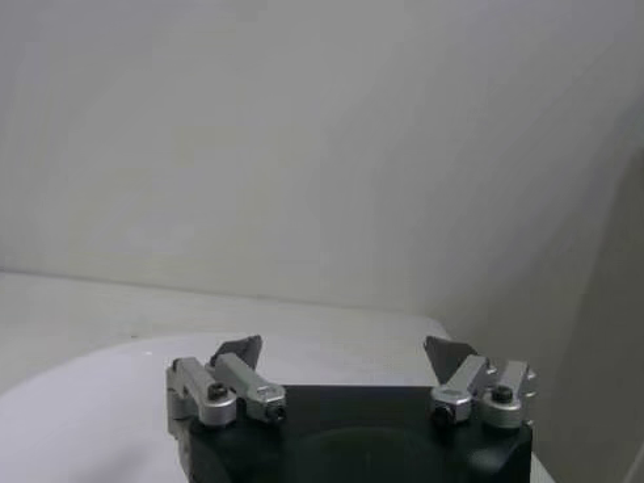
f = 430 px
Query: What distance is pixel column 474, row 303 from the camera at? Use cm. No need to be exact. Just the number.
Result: 62
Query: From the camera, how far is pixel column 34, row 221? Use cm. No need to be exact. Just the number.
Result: 59
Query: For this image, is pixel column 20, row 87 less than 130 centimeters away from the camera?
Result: yes
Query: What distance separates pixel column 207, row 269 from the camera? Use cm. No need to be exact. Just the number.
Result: 60
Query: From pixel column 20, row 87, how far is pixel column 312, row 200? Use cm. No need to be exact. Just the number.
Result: 40
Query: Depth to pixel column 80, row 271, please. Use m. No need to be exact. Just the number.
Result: 0.60
